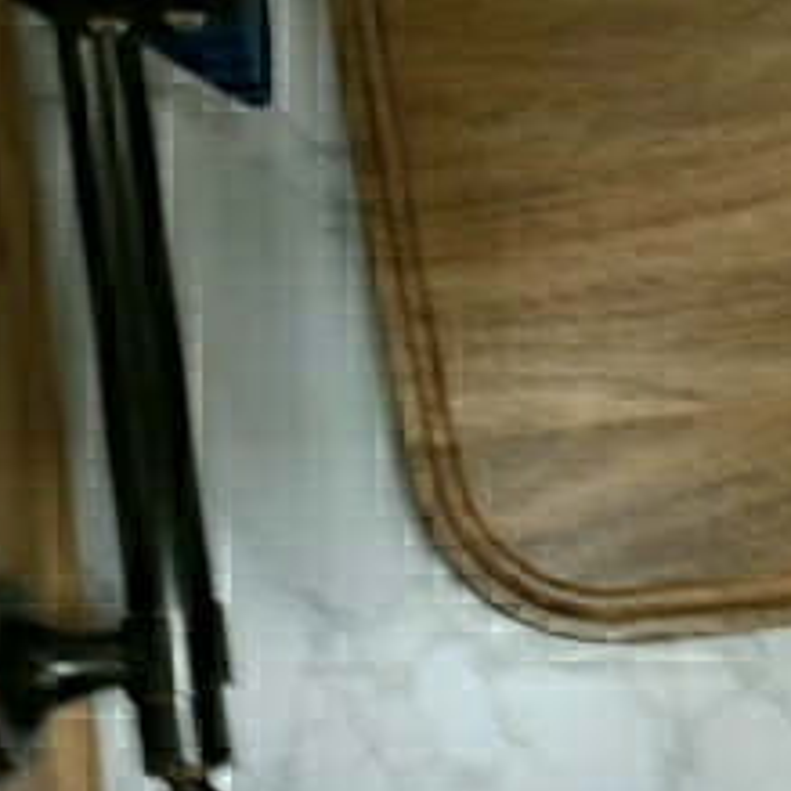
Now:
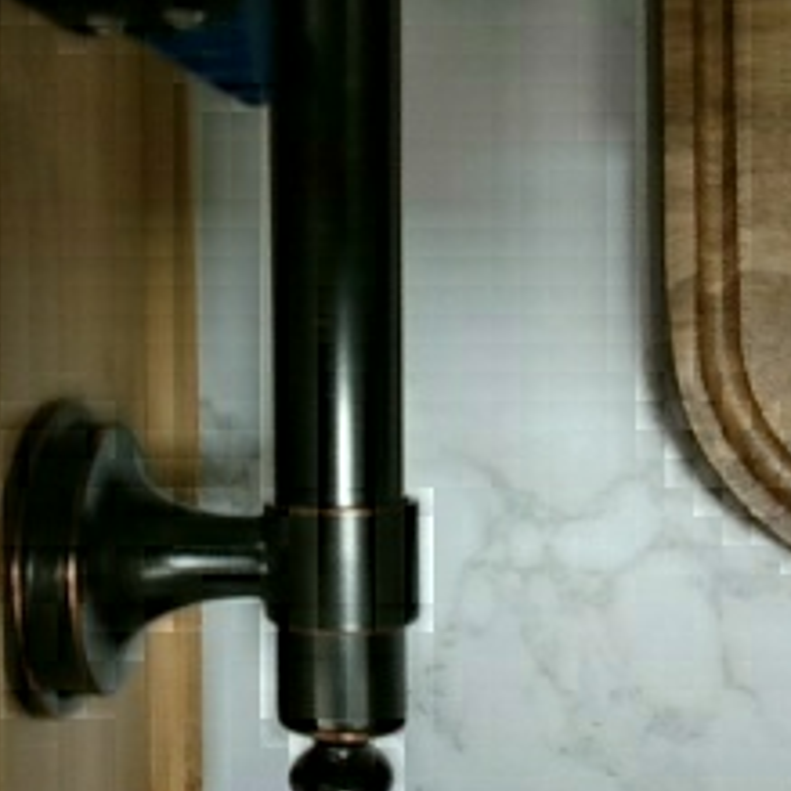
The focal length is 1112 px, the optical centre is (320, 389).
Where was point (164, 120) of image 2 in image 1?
[34, 374]
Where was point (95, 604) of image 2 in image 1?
[5, 703]
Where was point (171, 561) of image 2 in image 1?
[57, 668]
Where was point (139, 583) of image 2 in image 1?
[35, 685]
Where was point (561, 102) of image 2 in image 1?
[321, 328]
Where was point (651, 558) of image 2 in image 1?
[435, 649]
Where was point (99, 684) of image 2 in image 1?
[14, 764]
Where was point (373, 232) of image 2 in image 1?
[169, 427]
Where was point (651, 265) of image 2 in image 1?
[400, 433]
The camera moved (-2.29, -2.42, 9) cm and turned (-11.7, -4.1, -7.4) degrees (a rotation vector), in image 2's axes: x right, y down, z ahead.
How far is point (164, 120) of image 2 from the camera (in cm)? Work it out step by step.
In image 1: (34, 374)
Lens distortion: small
With the camera's turn undone = (34, 374) rotated by (11.7, 4.1, 7.4) degrees = (130, 113)
Parallax in x = 130 - 164 = -34 px
Pixels from centre = 130 - 320 = -190 px
Depth = (focal length · move right - pixels from centre · move ahead) / parallax = (1112 · (-2.29) - (-190) · 9) / (-34) = (-2546.48 - (-1710)) / (-34) = -836.48 / (-34) = 24.6 cm
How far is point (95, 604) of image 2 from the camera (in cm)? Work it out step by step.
In image 1: (5, 703)
Lens distortion: small
With the camera's turn undone = (5, 703) rotated by (11.7, 4.1, 7.4) degrees = (76, 430)
Parallax in y = 430 - 604 = -174 px
Pixels from centre = 430 - 389 = 41 px
Depth = (focal length · move down - pixels from centre · move ahead) / parallax = (1112 · (-2.42) - 41 · 9) / (-174) = (-2691.04 - 369) / (-174) = -3060.04 / (-174) = 17.6 cm
